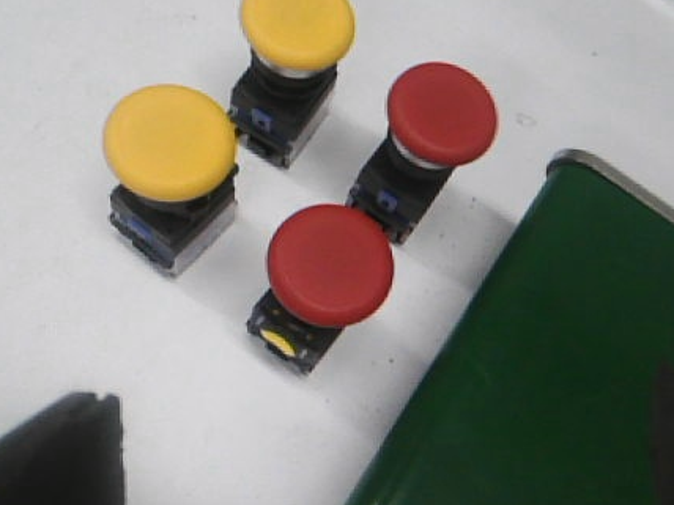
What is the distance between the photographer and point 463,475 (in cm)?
22.1

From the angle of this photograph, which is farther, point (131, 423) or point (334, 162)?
point (334, 162)

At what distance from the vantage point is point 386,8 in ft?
1.171

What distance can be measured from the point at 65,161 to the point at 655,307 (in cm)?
22.3

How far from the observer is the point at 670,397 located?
0.108m

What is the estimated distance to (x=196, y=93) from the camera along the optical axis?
0.808 ft

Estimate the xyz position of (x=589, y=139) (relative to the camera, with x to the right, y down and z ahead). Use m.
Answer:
(0.115, -0.052, 0.349)

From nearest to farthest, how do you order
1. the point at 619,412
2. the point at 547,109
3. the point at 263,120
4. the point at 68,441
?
1. the point at 68,441
2. the point at 619,412
3. the point at 263,120
4. the point at 547,109

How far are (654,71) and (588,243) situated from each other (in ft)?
0.525

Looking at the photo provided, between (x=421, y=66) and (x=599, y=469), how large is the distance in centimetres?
14.1

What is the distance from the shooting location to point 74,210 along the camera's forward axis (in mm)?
303

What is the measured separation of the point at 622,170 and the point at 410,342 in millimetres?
132

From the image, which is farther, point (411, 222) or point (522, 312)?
point (411, 222)

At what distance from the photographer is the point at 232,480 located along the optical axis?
0.277 metres

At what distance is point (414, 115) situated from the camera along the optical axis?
25.5 cm

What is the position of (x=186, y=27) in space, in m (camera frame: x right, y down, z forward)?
(-0.064, -0.096, 0.338)

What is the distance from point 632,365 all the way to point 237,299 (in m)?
0.146

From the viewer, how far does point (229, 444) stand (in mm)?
281

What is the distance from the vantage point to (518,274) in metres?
0.248

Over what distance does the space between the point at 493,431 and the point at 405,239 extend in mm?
109

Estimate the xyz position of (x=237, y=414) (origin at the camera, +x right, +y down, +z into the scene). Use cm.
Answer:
(-3.6, 5.9, 28.5)

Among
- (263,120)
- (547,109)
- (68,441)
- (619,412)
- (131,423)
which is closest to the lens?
(68,441)
